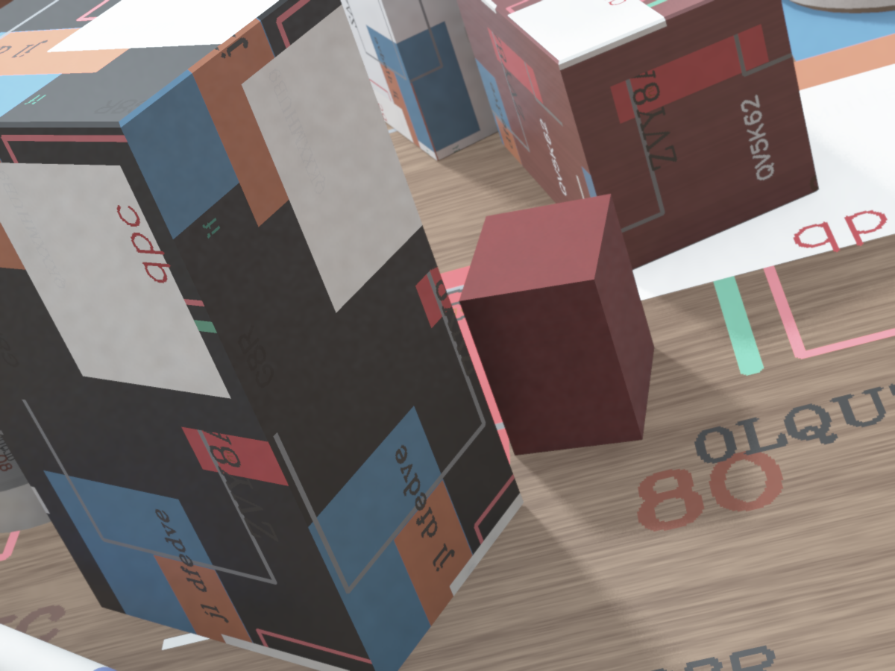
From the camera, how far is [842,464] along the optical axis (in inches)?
13.95

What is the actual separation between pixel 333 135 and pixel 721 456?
0.131 metres

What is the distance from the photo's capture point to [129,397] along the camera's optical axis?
32.0cm

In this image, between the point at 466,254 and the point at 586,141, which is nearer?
the point at 586,141

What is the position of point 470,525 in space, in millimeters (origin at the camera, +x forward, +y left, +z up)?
(360, -6, -46)

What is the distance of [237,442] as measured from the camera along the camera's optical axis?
0.307 metres

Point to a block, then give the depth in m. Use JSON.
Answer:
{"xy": [560, 326], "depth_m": 0.369}

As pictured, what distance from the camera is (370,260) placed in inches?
12.66

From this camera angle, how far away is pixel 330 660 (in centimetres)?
34.4

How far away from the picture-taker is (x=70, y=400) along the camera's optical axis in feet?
1.100

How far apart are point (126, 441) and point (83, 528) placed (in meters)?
0.050

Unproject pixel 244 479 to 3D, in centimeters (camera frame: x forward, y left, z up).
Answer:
(31.5, 4.3, -3.0)

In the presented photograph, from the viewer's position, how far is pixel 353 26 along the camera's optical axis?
0.580 m

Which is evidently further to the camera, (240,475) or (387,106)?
(387,106)

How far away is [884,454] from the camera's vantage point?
35.3 cm

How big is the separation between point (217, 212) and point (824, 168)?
0.249 metres

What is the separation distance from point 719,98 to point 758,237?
0.145 ft

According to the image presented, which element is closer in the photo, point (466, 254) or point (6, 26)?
point (6, 26)
